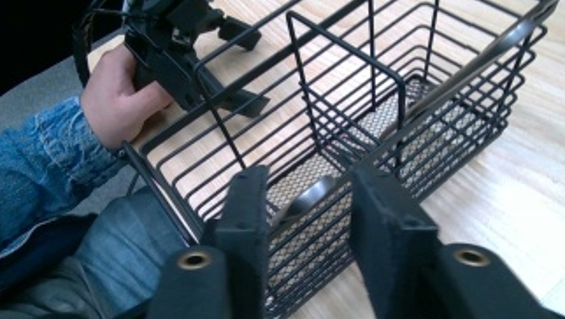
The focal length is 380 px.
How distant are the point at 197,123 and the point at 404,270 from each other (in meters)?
0.313

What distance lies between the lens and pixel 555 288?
22.7 centimetres

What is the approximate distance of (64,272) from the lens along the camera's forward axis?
14.36 inches

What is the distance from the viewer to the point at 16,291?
13.01 inches

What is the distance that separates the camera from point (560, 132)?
0.281 meters

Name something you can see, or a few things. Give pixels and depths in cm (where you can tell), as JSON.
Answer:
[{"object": "denim sleeve", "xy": [4, 177], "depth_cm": 32.1}, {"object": "black wire basket", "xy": [397, 109]}, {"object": "utensil", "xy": [306, 198]}]

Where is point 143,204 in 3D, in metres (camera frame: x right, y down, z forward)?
(-0.153, 0.049, 0.414)

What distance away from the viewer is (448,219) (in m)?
0.263

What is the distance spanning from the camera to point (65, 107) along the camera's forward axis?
1.101 feet

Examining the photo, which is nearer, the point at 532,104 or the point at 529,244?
the point at 529,244

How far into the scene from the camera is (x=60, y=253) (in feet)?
1.211

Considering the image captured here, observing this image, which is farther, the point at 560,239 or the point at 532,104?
the point at 532,104

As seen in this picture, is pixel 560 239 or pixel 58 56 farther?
pixel 58 56

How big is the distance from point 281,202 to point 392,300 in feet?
0.725

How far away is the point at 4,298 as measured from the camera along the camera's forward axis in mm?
319

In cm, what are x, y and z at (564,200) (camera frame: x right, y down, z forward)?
(18.8, 2.8, 25.4)

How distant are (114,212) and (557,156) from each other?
1.351 ft

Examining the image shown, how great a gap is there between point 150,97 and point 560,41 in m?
0.350
